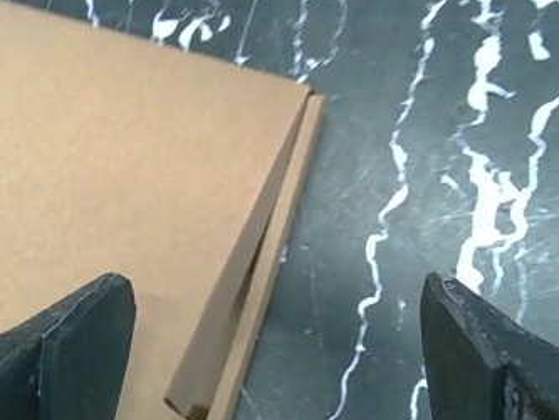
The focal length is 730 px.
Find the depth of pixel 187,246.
20.8 centimetres
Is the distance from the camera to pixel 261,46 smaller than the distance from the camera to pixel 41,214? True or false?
false
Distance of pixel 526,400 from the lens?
7.9 centimetres
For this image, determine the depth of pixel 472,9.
28.0 centimetres
